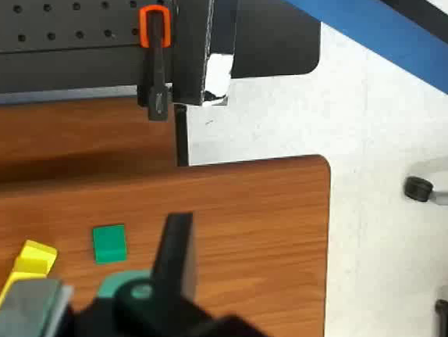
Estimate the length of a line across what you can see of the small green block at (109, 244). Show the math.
Physical size ≈ 3.7 cm
Endpoints: (107, 225), (111, 263)
Size in pixels = √((111 - 107)² + (263 - 225)²) = 38 px
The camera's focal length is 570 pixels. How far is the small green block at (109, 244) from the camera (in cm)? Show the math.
Depth = focal length · physical size / size in pixels = 570 · 3.7 / 38 = 55.5 cm
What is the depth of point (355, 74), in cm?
132.9
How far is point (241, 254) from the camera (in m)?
0.596
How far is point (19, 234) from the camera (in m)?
0.532
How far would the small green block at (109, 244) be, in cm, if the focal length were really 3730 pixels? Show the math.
Depth = focal length · physical size / size in pixels = 3730 · 3.7 / 38 = 363.2 cm
